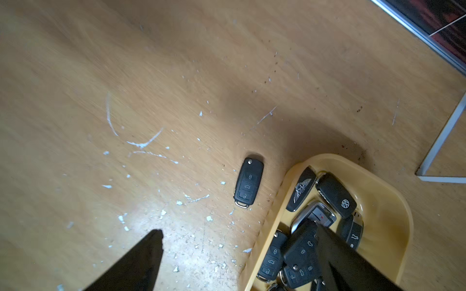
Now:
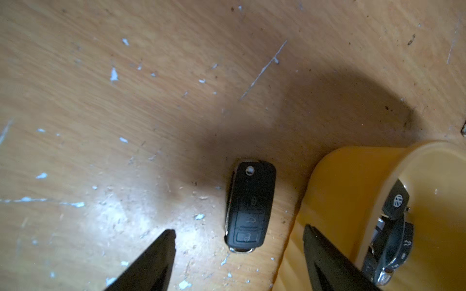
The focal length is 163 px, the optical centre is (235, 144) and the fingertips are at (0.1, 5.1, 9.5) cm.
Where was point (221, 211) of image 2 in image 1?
[234, 182]
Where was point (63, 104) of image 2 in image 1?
[181, 122]
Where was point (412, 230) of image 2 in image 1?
[361, 230]
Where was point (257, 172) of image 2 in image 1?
[253, 163]
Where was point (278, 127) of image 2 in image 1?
[270, 146]
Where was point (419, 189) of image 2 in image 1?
[366, 202]
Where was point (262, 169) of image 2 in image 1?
[256, 162]
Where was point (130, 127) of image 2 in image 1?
[202, 134]
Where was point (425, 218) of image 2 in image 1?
[372, 224]
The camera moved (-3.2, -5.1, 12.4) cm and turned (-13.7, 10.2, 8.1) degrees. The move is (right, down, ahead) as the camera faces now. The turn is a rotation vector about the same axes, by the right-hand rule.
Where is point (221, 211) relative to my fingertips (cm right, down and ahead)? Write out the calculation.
Match in image 1: (234, 182)
Lens distortion: small
Without the rotation = (234, 182) rotated by (13.7, -10.2, -8.1) degrees = (208, 144)
Parallax in y = 144 - 211 = -67 px
Pixels from centre = 144 - 144 = 0 px
Depth = (focal length * move down - pixels from centre * move ahead) / parallax = (163 * (-5.1) - 0 * 12.4) / (-67) = (-831.3 - 0) / (-67) = -831.3 / (-67) = 12.4 cm
Right of the camera ~ -1.1 cm
Down from the camera ~ 4.8 cm
Offset = (right, down, depth) - fingertips = (-1.1, 4.8, 12.4) - (0.1, 5.1, 9.5) = (-1.2, -0.3, 2.9) cm
Between the fingers? no
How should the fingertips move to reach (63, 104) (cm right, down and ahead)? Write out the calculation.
Match in image 1: (181, 122)
Lens distortion: small
Without the rotation = (181, 122) rotated by (13.7, -10.2, -8.1) degrees = (136, 88)
Parallax in x = 136 - 63 = 73 px
Pixels from centre = 136 - 235 = -99 px
Depth = (focal length * move right - pixels from centre * move ahead) / parallax = (163 * (-3.2) - (-99) * 12.4) / 73 = (-521.6 - (-1227.6)) / 73 = 706 / 73 = 9.7 cm
Right of the camera ~ -10.3 cm
Down from the camera ~ -2.2 cm
Offset = (right, down, depth) - fingertips = (-10.3, -2.2, 9.7) - (0.1, 5.1, 9.5) = (-10.4, -7.3, 0.2) cm
Between the fingers? no
